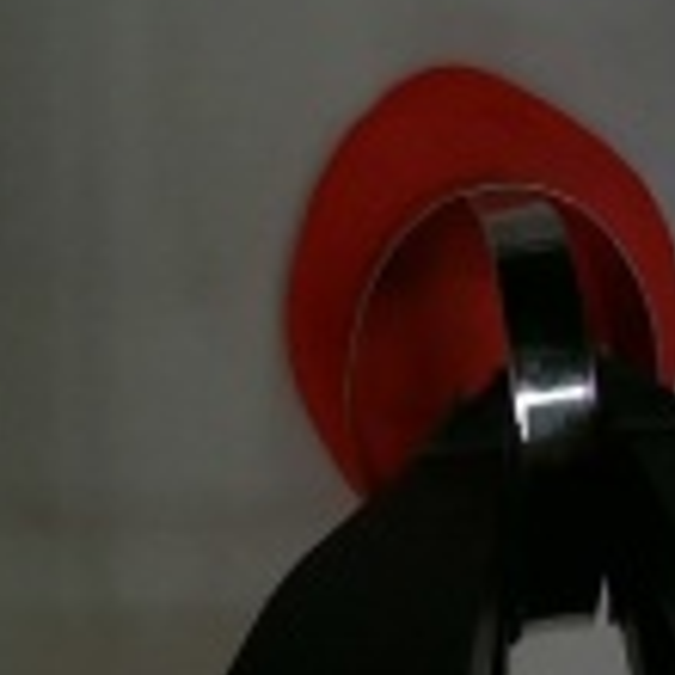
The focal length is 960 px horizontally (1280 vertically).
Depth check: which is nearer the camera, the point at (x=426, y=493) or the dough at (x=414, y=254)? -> That would be the point at (x=426, y=493).
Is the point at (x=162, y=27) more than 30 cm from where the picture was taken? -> No
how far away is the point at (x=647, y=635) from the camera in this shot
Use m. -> Roughly 0.113 m from the viewpoint.
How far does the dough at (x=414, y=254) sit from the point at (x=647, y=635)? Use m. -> My estimate is 0.118 m.
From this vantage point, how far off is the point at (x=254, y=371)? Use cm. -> That's 23.1 cm.
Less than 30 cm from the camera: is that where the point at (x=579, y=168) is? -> Yes
